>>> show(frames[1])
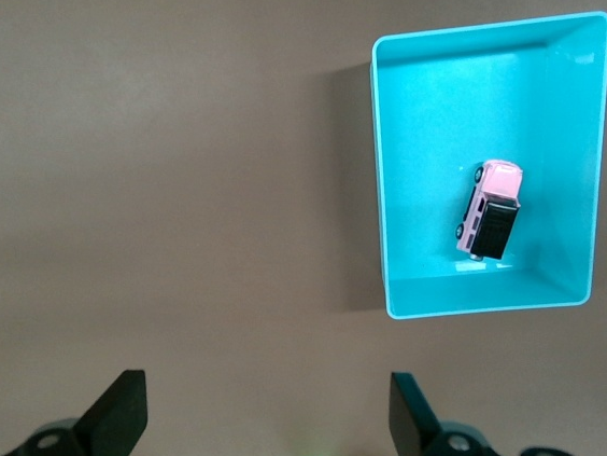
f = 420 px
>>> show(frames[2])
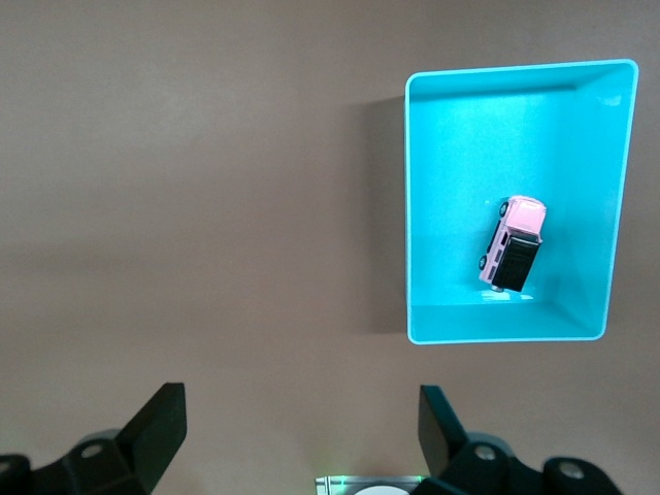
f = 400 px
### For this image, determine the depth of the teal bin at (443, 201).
Relative to the camera, the teal bin at (443, 201) sits at a depth of 51.2 cm.

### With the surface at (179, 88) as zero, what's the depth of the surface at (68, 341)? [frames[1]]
The distance from the camera to the surface at (68, 341) minus the distance to the surface at (179, 88) comes out to 9.4 cm.

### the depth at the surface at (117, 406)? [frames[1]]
The surface at (117, 406) appears at a camera distance of 12.6 cm.

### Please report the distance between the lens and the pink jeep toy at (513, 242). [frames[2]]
Looking through the camera, the pink jeep toy at (513, 242) is about 48.1 cm away.

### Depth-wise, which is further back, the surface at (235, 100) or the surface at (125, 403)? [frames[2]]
Comparing how far the surface at (235, 100) and the surface at (125, 403) are from the camera, the farther is the surface at (125, 403).

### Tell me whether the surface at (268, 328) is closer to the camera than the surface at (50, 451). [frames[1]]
nope

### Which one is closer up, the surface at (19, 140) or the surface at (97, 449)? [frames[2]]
Checking the surface at (19, 140) against the surface at (97, 449), the one with less depth is the surface at (97, 449).

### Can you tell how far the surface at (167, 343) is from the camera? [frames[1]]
Relative to the camera, the surface at (167, 343) sits at a depth of 59.0 cm.

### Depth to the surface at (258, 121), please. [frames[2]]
Measured from the camera, the surface at (258, 121) is 50.3 cm away.

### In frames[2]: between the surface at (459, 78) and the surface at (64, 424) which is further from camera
Of the surface at (459, 78) and the surface at (64, 424), the one with the larger depth is the surface at (64, 424).

